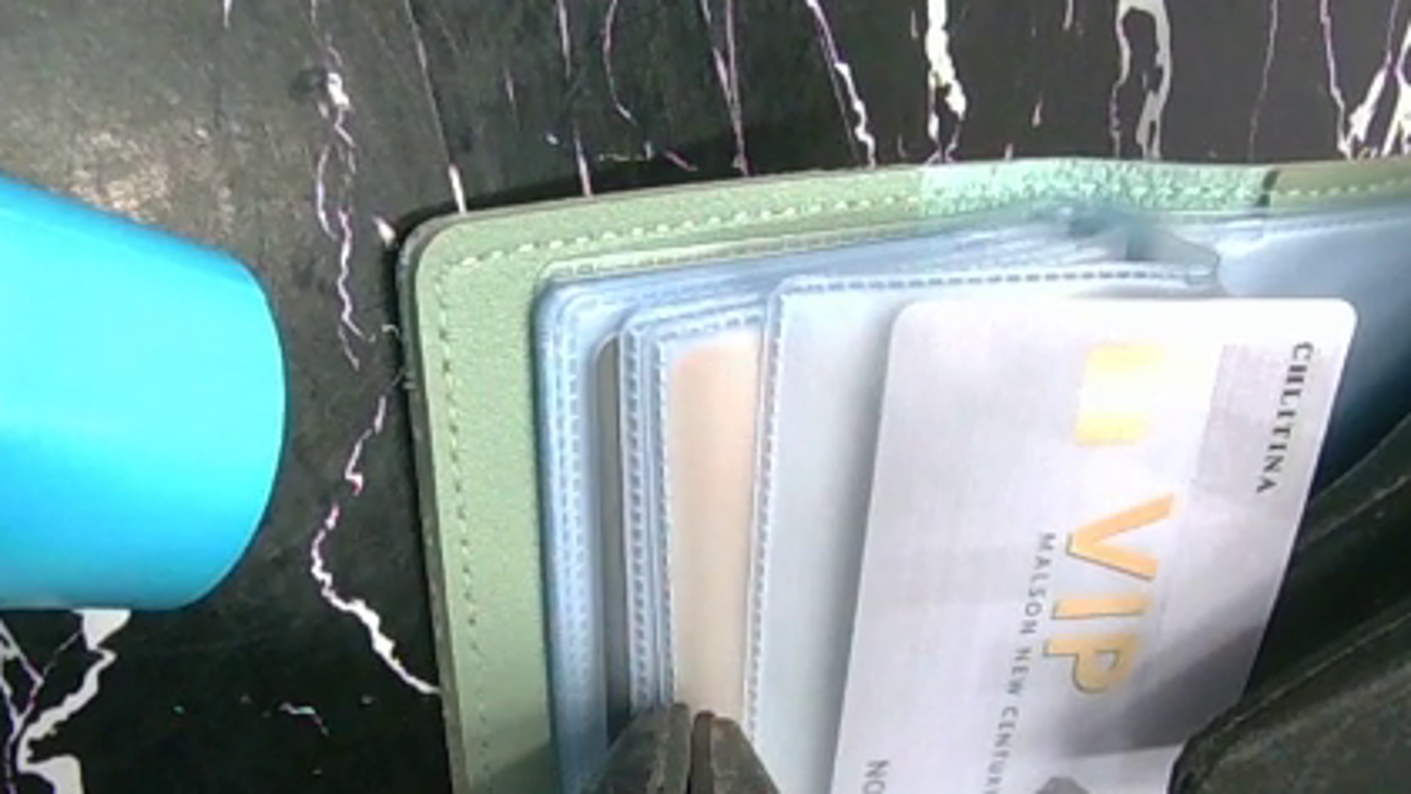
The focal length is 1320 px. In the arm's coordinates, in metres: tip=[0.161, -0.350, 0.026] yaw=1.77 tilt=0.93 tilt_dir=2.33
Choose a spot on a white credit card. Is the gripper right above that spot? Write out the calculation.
White credit card: pixel (1097, 464)
Spot straight below the gripper: (610, 708)
Offset right in the picture ≈ 0.037 m
Offset up in the picture ≈ 0.030 m
Picture right, in the arm's axes = (cos(yaw), sin(yaw)) = (cos(1.77), sin(1.77)) = (-0.198, 0.980)
Picture up, in the arm's axes = (-sin(yaw), cos(yaw)) = (-0.980, -0.198)
Move = offset right × picture right + offset up × picture up = 0.037 × (-0.198, 0.980) + 0.030 × (-0.980, -0.198) = (-0.037, 0.030) m
New position = tip + move = (0.161, -0.350) + (-0.037, 0.030) = (0.124, -0.320) m
Distance to move = √((-0.037)² + 0.030²) = 0.048 m
Lined up (within 0.02 m)? 0.048 ≥ 0.02, so no
